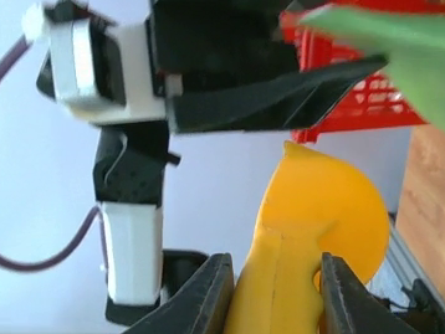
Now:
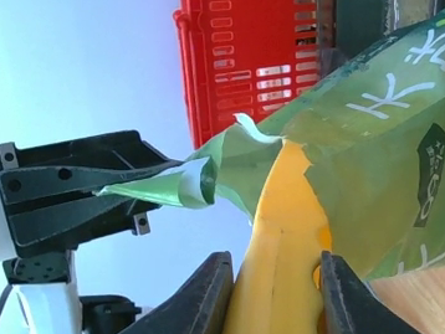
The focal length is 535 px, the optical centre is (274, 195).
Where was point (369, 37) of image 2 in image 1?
out of view
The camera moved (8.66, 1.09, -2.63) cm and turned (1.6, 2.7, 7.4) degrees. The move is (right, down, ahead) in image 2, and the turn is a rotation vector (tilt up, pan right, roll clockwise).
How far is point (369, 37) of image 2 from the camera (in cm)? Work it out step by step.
In image 1: out of view, so can't triangulate
Depth by eye ≈ 63.9 cm
